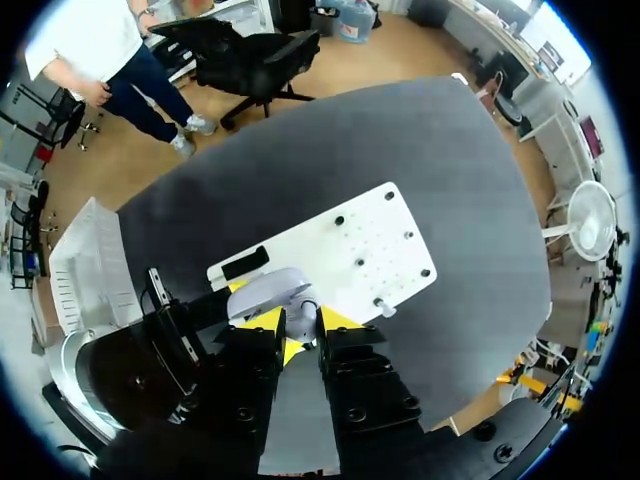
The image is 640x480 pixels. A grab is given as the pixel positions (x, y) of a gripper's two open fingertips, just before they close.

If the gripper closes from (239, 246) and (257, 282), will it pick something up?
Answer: Yes

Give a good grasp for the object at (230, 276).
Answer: [[241, 250], [256, 279]]

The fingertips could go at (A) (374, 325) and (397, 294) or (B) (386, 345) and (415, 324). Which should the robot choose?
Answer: A

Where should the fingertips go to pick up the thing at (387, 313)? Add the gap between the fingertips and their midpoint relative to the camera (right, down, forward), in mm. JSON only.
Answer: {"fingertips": [[372, 317], [389, 295]], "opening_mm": 36, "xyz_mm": [96, 96, 257]}

